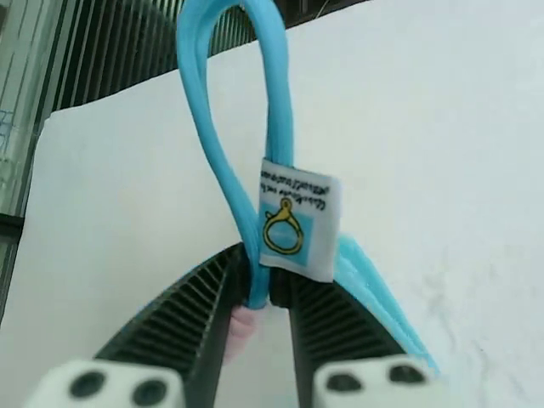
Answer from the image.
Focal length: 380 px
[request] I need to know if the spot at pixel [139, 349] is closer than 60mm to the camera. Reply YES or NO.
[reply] NO
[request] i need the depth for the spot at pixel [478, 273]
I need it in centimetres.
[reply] 33.5cm
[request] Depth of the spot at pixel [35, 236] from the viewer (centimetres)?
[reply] 70.5cm
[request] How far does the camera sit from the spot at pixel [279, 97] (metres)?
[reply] 0.111m
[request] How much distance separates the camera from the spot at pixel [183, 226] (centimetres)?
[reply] 52.9cm
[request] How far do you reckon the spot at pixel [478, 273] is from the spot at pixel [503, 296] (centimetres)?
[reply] 2.6cm
